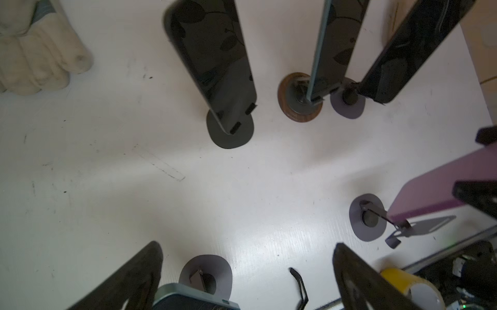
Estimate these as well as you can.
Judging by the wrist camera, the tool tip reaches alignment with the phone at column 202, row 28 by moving up.
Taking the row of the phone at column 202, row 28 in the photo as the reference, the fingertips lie below it.
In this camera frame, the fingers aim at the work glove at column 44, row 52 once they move up.
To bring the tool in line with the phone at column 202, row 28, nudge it left.
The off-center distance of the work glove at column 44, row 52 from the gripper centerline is 29.6 cm to the left.
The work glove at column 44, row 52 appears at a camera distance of 25.2 cm.
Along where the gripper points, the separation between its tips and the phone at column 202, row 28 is 11.0 cm.
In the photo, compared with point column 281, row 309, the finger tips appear higher.
